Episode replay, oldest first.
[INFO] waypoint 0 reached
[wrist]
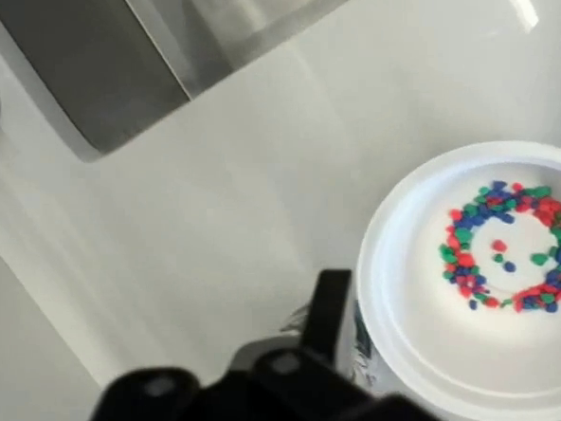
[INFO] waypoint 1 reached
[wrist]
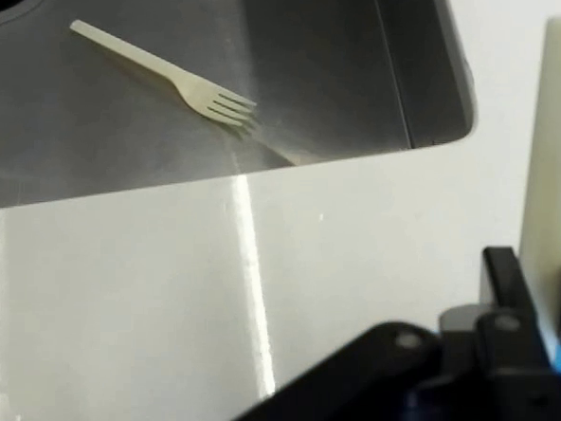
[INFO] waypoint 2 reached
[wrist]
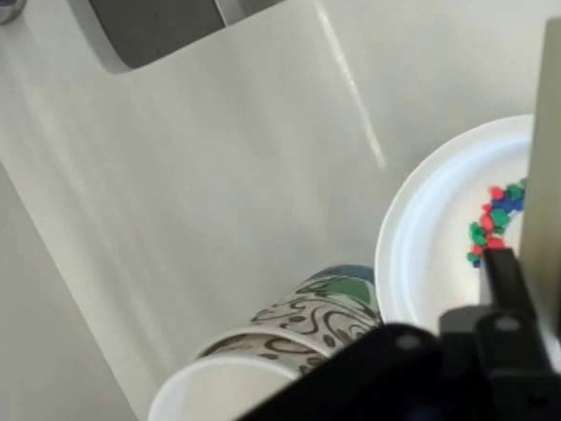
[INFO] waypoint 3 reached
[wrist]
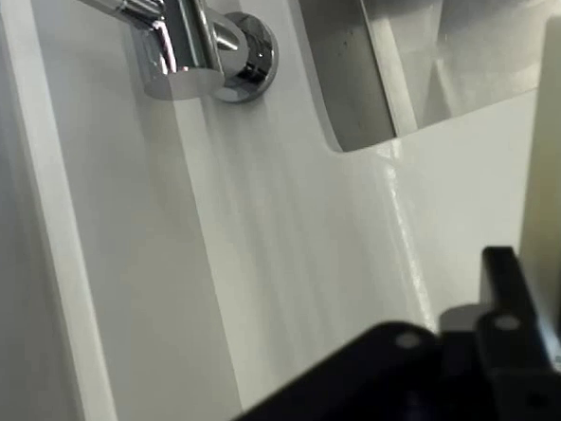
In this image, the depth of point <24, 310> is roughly 33.7 cm.
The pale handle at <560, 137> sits 14.3 cm from the camera.
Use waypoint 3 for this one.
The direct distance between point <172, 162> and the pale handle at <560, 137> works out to 31.8 cm.
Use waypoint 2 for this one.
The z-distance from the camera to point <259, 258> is 41.0 cm.
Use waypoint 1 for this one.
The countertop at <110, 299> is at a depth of 28.1 cm.
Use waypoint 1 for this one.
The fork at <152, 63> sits 51.0 cm from the camera.
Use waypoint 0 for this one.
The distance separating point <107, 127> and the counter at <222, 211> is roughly 8.6 cm.
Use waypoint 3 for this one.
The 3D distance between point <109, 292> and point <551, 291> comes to 25.3 cm.
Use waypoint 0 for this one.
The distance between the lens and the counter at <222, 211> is 43.8 cm.
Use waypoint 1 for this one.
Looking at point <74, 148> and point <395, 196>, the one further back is point <74, 148>.
